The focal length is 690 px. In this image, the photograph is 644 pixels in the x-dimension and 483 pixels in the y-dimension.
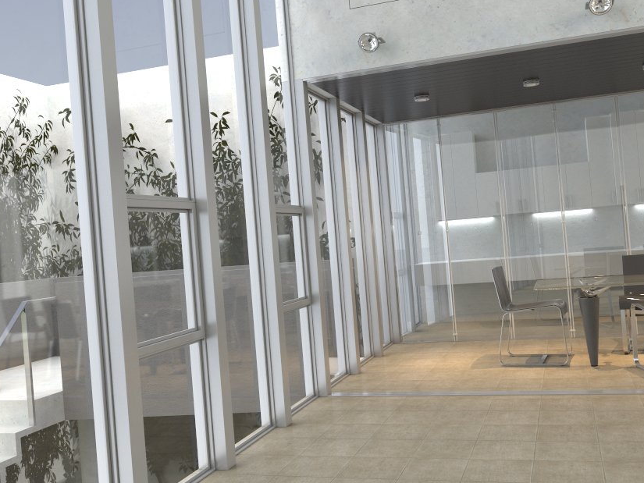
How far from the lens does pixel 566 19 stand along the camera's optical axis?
16.9ft

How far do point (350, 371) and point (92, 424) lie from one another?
3.80m

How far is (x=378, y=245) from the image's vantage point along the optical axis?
327 inches

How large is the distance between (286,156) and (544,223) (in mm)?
3611

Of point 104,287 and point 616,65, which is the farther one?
point 616,65

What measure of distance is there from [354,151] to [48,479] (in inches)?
208

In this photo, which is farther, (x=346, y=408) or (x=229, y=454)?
(x=346, y=408)

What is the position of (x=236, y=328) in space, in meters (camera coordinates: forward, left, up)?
(4.62, 0.57, -0.58)

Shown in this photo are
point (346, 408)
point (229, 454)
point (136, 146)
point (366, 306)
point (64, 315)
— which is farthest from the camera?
point (366, 306)

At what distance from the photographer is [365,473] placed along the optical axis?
152 inches

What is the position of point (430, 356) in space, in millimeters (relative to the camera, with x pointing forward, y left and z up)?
(7379, -1161, -1226)

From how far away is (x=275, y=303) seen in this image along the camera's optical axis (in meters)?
5.00

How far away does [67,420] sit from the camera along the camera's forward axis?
10.0 feet

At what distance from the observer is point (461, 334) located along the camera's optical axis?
8.19 m

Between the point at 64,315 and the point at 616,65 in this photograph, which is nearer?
the point at 64,315

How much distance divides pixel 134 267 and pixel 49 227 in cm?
64

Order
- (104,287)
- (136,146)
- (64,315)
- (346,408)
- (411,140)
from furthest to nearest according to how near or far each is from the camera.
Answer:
(411,140)
(346,408)
(136,146)
(104,287)
(64,315)

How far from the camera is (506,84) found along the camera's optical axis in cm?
667

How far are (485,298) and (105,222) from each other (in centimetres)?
570

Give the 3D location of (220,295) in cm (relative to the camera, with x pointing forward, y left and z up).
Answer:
(421, 61, -33)

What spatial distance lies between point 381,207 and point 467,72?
273 cm

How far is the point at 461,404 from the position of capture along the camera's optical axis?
205 inches

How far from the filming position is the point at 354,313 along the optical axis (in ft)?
22.2
